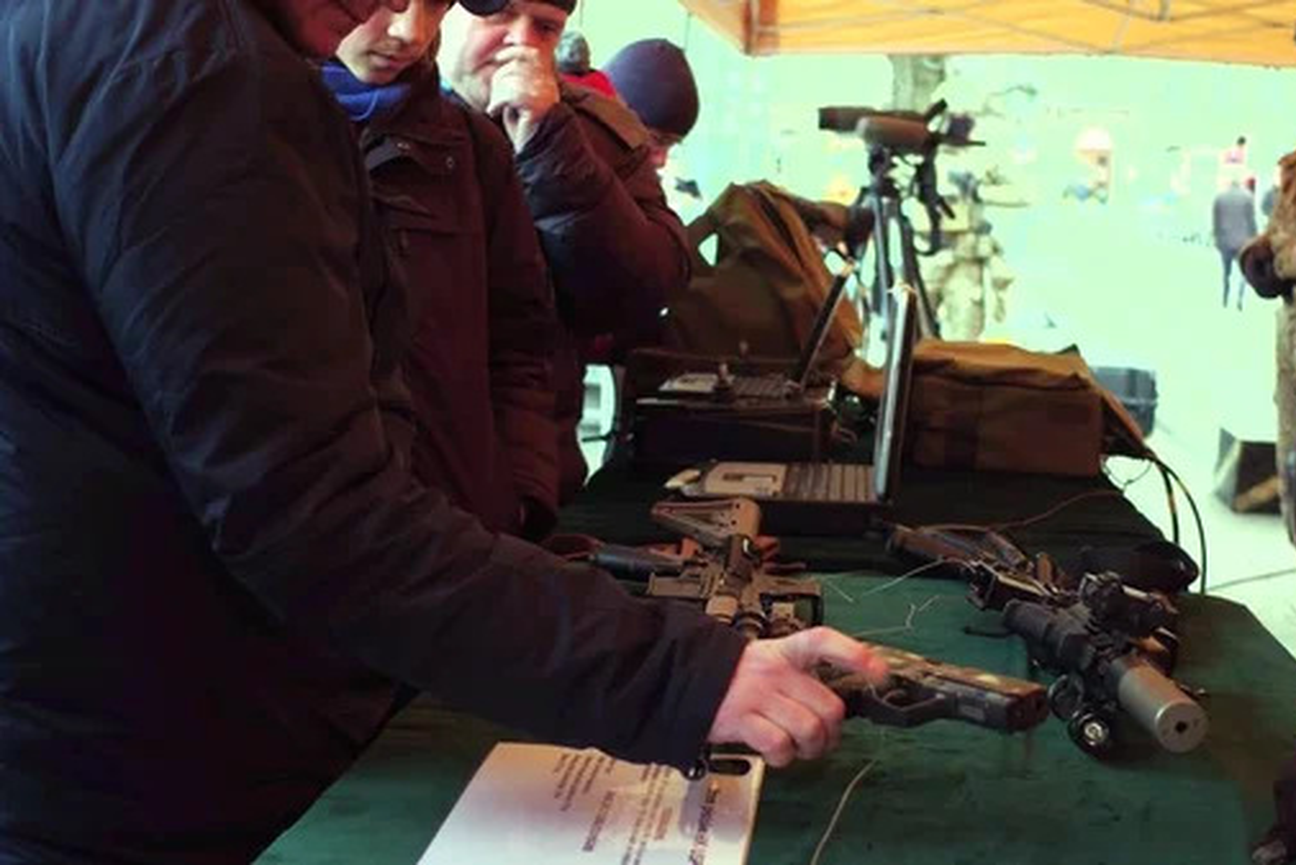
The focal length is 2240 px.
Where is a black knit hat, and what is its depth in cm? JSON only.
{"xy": [658, 85], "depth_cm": 421.7}
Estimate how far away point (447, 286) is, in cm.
289.1
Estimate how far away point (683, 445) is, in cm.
353.9
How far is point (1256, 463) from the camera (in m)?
5.878
